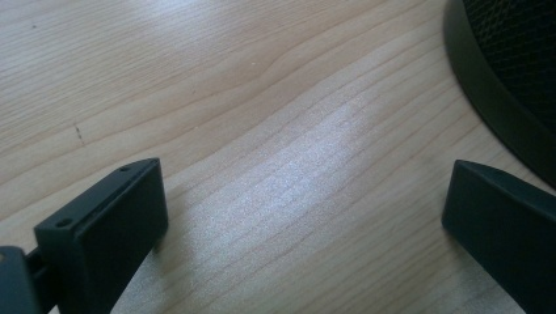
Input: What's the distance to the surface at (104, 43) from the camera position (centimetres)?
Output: ~13.8 centimetres.
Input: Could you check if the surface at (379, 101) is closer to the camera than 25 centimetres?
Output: Yes.
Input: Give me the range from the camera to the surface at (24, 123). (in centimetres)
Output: ~12.0 centimetres.
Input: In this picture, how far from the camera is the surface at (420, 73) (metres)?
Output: ~0.130 metres.
